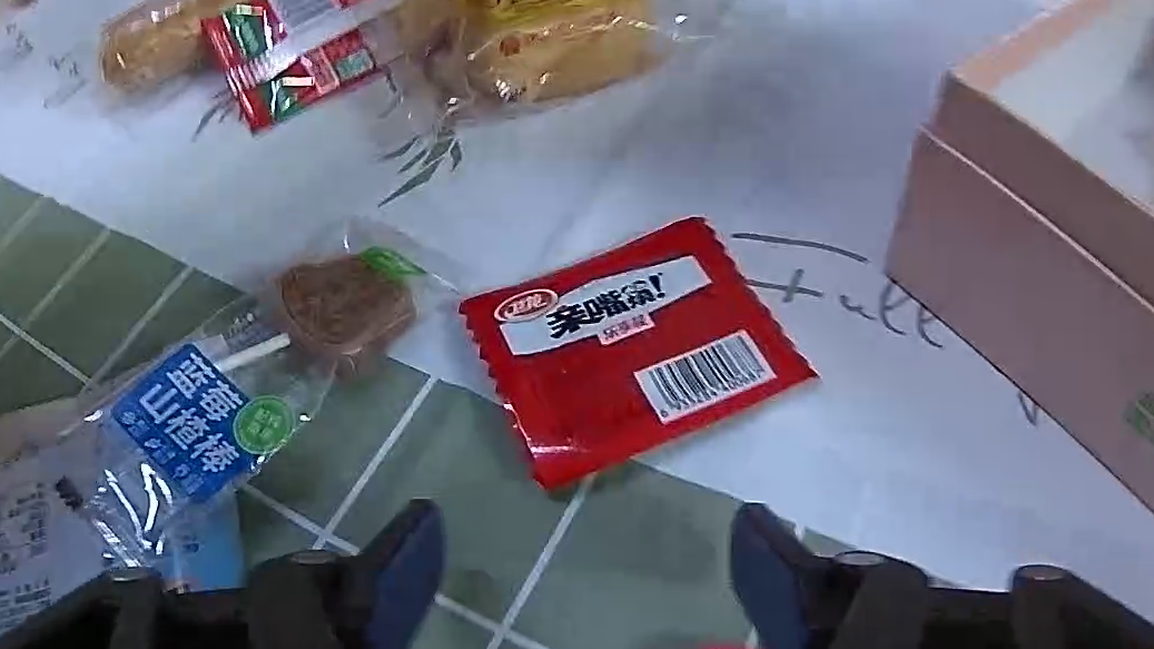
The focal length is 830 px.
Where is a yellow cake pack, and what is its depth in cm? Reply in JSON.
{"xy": [551, 29], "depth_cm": 24.6}
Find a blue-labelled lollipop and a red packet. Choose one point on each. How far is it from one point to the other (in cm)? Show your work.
Blue-labelled lollipop: at (239, 396), depth ≈ 18.0 cm
Red packet: at (640, 341), depth ≈ 19.9 cm
Gap across the image ≈ 9.4 cm
Depth gap = 19.9 - 18.0 = 1.9 cm
Distance = √(gap across the image² + depth gap²) = √(9.4² + 1.9²) = 9.6 cm
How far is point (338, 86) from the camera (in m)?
0.277
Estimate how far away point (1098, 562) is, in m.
0.159
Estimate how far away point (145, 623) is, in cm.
7.3
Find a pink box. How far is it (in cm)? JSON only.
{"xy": [1130, 352], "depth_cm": 15.1}
